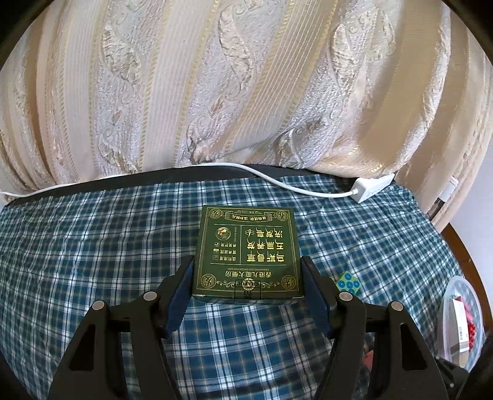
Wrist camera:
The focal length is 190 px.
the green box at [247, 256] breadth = 6 cm
